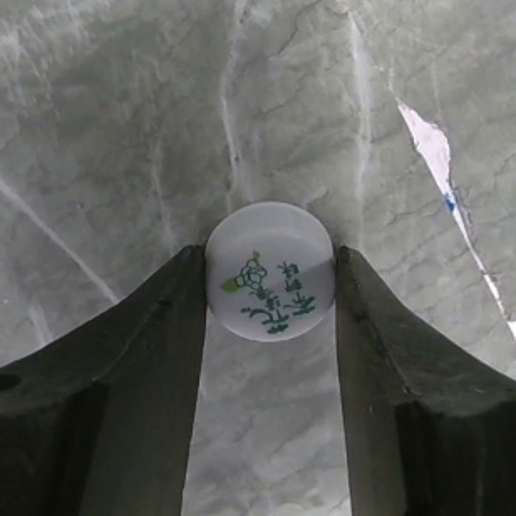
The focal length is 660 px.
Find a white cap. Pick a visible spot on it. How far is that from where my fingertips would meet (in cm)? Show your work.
Where the fingertips would meet: pixel (268, 264), depth ≈ 14.9 cm
White cap: pixel (268, 272), depth ≈ 14.3 cm
Forward = object depth − fingertip depth = 14.3 − 14.9 = -0.6 cm
Right of the fingertips ≈ 0.0 cm
Down from the fingertips ≈ 0.1 cm
Straight-line distance = √(forward² + right² + down²) = √((-0.6)² + 0.0² + 0.1²) = 0.6 cm
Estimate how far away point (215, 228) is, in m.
0.148
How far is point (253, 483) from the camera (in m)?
0.183
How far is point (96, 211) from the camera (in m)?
0.145
